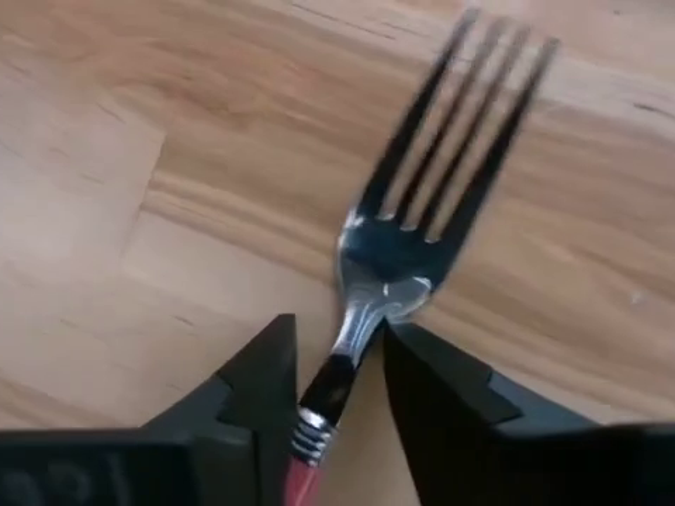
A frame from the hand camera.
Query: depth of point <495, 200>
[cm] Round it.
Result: 11 cm
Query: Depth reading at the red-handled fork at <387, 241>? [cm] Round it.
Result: 11 cm
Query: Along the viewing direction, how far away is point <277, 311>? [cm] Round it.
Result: 11 cm
